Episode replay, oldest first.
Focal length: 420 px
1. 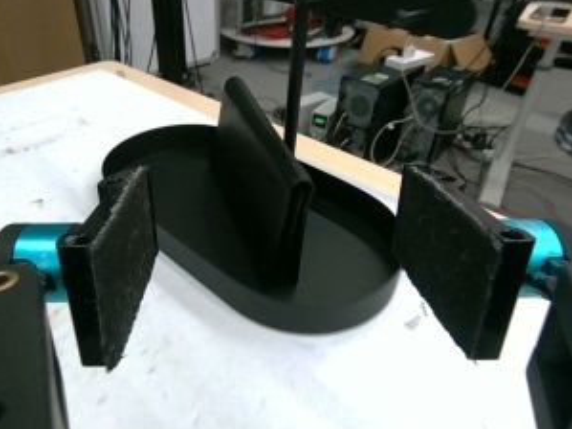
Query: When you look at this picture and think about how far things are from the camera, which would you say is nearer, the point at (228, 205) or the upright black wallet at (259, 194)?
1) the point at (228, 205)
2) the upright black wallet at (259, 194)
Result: 2
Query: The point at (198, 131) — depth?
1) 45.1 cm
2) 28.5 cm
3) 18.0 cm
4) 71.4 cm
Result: 1
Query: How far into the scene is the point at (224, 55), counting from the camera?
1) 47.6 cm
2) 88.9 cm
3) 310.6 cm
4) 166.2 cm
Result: 3
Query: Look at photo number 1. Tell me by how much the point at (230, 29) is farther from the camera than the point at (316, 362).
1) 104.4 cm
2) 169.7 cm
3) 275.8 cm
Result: 3
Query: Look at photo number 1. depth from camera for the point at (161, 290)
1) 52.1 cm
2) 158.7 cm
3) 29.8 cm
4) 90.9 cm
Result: 3
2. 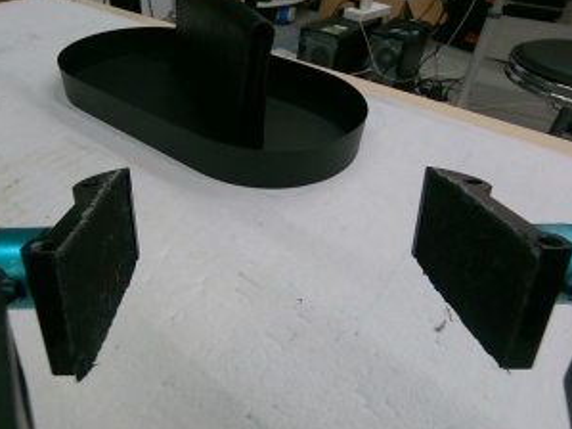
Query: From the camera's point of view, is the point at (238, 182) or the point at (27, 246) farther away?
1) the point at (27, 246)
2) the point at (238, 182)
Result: 2
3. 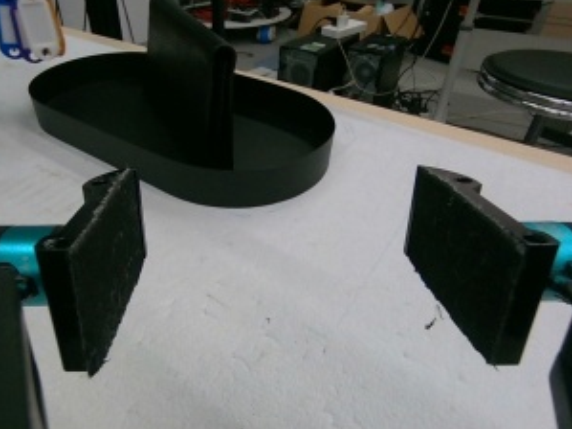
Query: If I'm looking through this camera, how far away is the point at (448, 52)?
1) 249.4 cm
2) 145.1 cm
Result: 1
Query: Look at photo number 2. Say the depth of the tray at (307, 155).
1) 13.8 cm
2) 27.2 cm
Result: 2
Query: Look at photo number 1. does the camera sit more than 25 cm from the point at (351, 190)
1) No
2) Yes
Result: 2
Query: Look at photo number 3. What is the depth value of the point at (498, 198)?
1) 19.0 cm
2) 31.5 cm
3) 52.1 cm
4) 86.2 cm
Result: 2
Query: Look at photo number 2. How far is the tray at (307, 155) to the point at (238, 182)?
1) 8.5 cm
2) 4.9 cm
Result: 2
